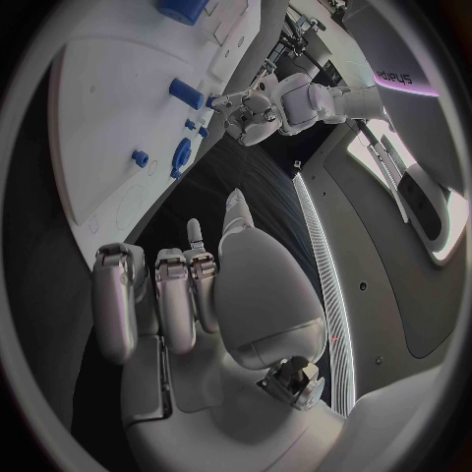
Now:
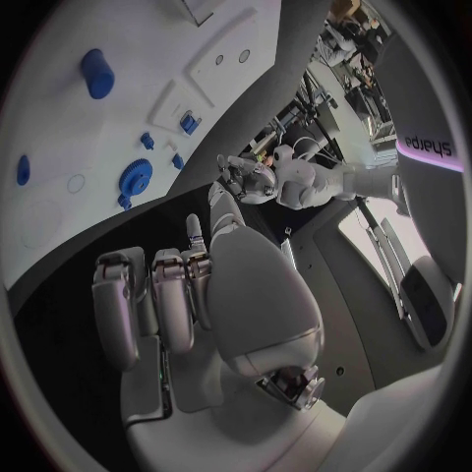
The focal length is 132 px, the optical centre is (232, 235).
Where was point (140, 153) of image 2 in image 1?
[184, 135]
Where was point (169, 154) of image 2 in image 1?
[197, 128]
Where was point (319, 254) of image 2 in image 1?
[331, 180]
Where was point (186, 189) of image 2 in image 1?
[206, 150]
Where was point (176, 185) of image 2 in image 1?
[201, 149]
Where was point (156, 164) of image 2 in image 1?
[190, 139]
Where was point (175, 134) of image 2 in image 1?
[202, 112]
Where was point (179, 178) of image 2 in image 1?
[202, 143]
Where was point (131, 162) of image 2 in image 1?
[179, 143]
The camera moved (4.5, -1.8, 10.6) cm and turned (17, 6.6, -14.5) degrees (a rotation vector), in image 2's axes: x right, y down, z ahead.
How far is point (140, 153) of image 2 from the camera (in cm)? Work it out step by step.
Same point in image 1: (184, 135)
Lens distortion: too large to triangulate
Depth ≈ 15.2 cm
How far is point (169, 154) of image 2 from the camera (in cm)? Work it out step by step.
Same point in image 1: (197, 128)
Lens distortion: too large to triangulate
Depth ≈ 22.0 cm
